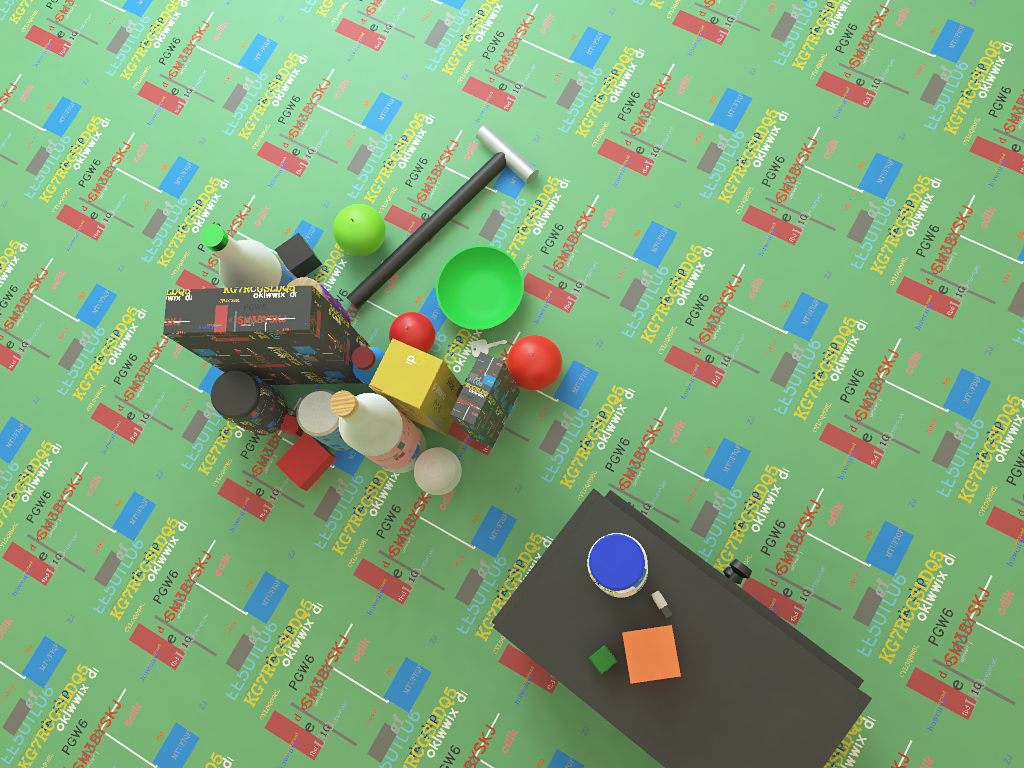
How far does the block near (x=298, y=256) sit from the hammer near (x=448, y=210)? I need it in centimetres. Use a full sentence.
Taking depth into account, the hammer near (x=448, y=210) and the block near (x=298, y=256) are 23 centimetres apart.
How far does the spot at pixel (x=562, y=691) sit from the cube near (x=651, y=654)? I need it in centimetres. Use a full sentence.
Taking depth into account, the cube near (x=651, y=654) and the spot at pixel (x=562, y=691) are 35 centimetres apart.
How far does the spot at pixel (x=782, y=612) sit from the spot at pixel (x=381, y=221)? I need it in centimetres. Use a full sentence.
Taking depth into account, the spot at pixel (x=381, y=221) and the spot at pixel (x=782, y=612) are 79 centimetres apart.
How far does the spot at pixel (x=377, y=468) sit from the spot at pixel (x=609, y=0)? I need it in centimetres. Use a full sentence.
Taking depth into account, the spot at pixel (x=609, y=0) and the spot at pixel (x=377, y=468) are 81 centimetres apart.
